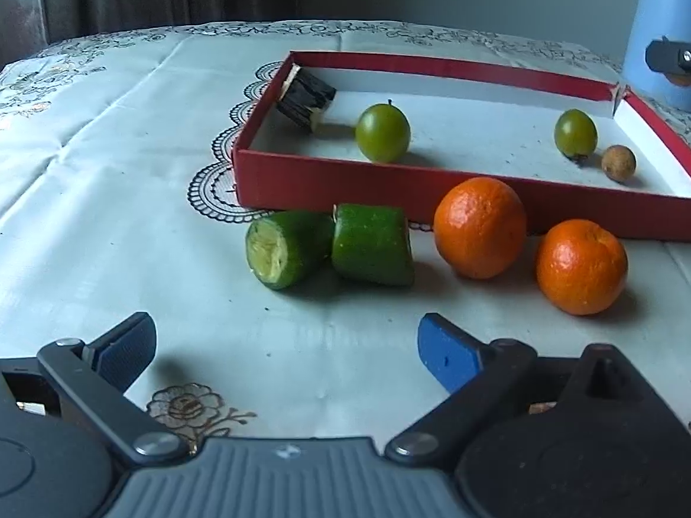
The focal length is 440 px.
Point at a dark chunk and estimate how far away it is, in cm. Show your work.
Location: (304, 99)
Opposite edges: (291, 120), (316, 77)
Size in pixels = sqrt((316 - 291)**2 + (120 - 77)**2) = 50 px
Physical size ~ 3.4 cm
Depth = focal length * physical size / size in pixels = 440 * 3.4 / 50 = 29.9 cm
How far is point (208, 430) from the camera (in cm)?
12.8
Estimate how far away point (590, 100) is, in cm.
32.5
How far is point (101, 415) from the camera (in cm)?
6.8
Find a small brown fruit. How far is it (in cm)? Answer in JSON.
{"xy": [617, 162], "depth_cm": 23.6}
